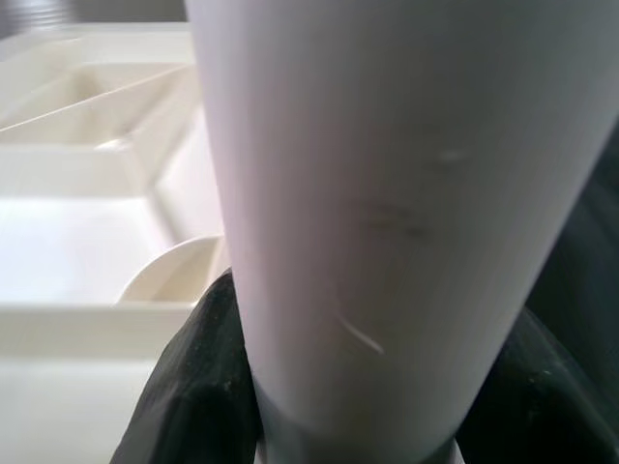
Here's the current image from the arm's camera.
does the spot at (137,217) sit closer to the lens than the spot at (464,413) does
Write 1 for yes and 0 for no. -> 0
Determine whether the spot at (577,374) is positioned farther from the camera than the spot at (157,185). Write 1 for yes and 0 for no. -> 0
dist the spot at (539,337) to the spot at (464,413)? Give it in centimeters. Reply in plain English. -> The spot at (464,413) lies at a distance from the spot at (539,337) of about 1.6 cm.
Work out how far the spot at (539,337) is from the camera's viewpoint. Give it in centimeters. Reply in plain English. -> In this image, the depth of the spot at (539,337) is roughly 6.0 cm.
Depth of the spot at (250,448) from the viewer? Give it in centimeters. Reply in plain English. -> Seen from the camera, the spot at (250,448) lies at a depth of 6.0 cm.
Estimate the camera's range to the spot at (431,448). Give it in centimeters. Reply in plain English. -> The spot at (431,448) lies at roughly 6.0 cm from the camera.
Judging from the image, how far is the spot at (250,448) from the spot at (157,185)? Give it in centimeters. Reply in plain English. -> The vector from the spot at (250,448) to the spot at (157,185) has a length of 22.2 cm.
